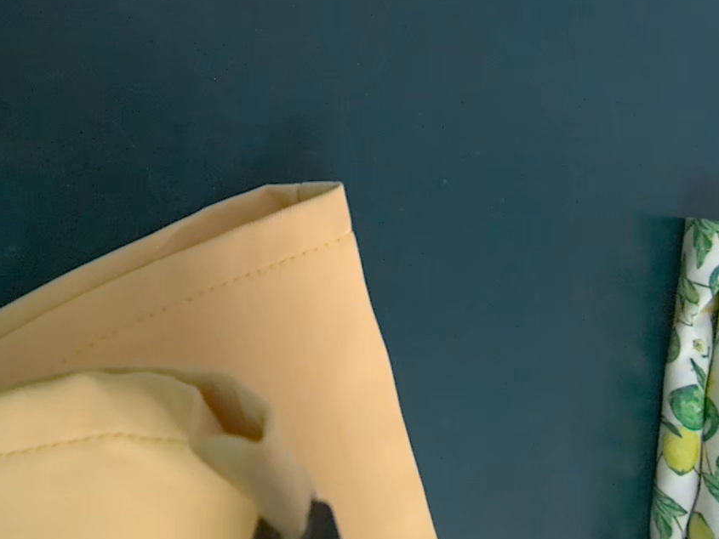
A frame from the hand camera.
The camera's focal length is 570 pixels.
(1) Estimate how far from the lens point column 156, row 2 is. No need to be exact.
Solution: 15 centimetres
(2) closest to cam between point column 105, row 189 and point column 639, row 168?
Solution: point column 105, row 189
(3) I want to know how far point column 613, row 162 is from the camera. No need to be exact.
Solution: 27 centimetres
(4) I want to know how far point column 328, row 173 is from point column 613, row 162. No need to be exact.
Solution: 15 centimetres
(5) Can you tell how far point column 33, row 235 is from the camera? No need to be exact.
Solution: 14 centimetres
(6) Distance of point column 419, row 137 relative to point column 33, row 235? No need to be exact.
Solution: 13 centimetres
